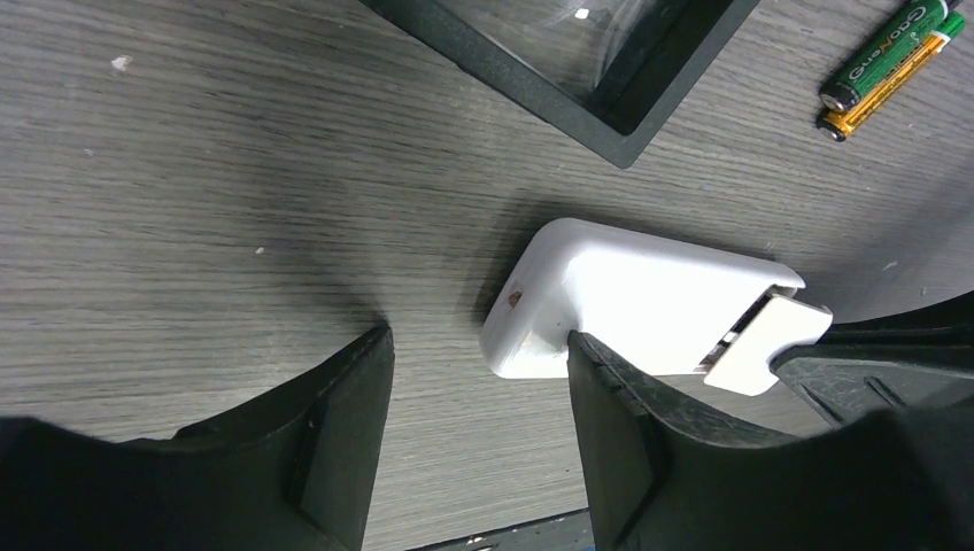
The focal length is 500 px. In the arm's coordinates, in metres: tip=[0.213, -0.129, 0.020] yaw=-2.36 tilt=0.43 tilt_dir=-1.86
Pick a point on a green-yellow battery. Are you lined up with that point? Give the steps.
Green-yellow battery: at (850, 85)
Spot straight below the gripper: (464, 315)
Error right in the picture ~ 0.119 m
Error up in the picture ~ 0.063 m
Picture right, in the arm's axes = (cos(yaw), sin(yaw)) = (cos(-2.36), sin(-2.36)) = (-0.710, -0.704)
Picture up, in the arm's axes = (-sin(yaw), cos(yaw)) = (0.704, -0.710)
Move = error right * picture right + error up * picture up = 0.119 * (-0.710, -0.704) + 0.063 * (0.704, -0.710) = (-0.040, -0.129) m
Target = tip + move = (0.213, -0.129) + (-0.040, -0.129) = (0.173, -0.258) m
Length of the move = sqrt((-0.040)**2 + (-0.129)**2) = 0.135 m
Lined up (within 0.02 m)? 0.135 >= 0.02, so no
